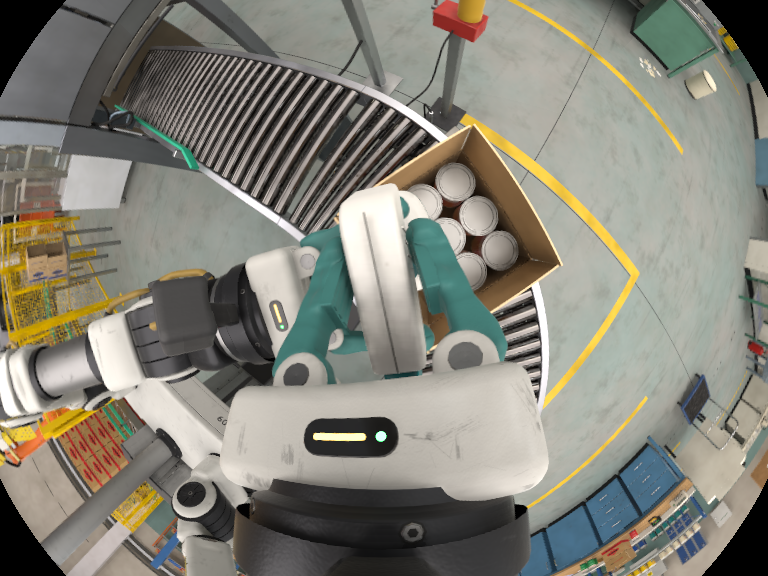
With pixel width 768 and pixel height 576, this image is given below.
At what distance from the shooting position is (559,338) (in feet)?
4.867

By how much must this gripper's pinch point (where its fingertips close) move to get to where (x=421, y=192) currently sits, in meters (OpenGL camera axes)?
(0.081, 0.185, -0.402)

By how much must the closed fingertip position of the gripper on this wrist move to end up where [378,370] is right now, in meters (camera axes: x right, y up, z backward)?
(-0.002, -0.055, 0.014)

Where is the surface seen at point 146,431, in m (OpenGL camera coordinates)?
(-0.599, -0.362, -0.380)

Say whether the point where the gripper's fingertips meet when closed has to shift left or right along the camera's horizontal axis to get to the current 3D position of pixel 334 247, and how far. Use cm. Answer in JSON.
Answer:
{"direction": "left", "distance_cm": 2.1}

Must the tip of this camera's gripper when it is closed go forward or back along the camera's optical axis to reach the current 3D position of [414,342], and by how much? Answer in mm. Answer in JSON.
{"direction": "back", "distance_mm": 19}

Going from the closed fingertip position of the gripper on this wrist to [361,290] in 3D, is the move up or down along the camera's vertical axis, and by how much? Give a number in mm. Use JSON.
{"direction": "down", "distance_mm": 20}

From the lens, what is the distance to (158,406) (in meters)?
0.354

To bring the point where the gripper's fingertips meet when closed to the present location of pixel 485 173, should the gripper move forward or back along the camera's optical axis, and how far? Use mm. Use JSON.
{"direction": "forward", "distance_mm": 316}

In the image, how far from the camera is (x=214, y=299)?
0.132 m

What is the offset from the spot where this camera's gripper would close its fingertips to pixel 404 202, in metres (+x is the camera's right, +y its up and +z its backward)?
(0.012, 0.031, -0.023)

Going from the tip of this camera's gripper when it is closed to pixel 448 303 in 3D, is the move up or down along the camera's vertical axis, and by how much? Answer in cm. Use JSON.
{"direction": "down", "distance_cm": 2.4}

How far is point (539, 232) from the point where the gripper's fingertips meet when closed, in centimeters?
37.1

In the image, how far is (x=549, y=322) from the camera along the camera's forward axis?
1.475 meters

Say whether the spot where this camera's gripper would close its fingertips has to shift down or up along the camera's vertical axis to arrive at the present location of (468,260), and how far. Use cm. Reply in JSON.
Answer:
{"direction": "up", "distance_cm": 4.0}

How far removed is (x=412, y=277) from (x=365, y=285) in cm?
2.1

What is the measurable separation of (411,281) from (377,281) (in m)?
0.013

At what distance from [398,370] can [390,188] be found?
0.078m

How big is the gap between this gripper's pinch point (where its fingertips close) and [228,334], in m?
0.102

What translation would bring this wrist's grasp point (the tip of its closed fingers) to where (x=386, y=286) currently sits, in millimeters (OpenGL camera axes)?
(1, -19, 22)
